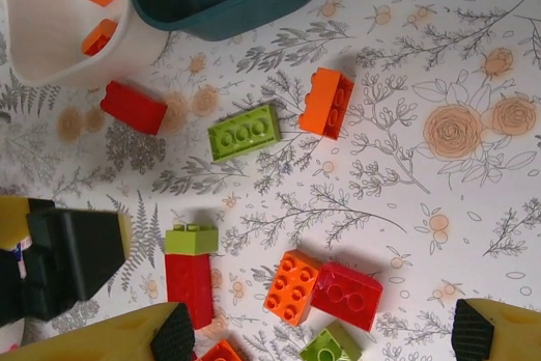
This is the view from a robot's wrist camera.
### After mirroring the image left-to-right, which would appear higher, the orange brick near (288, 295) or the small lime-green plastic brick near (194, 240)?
the small lime-green plastic brick

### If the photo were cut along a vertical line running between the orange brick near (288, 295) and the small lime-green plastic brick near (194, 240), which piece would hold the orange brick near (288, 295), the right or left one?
right

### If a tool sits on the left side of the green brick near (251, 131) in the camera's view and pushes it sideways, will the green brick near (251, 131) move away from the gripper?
no

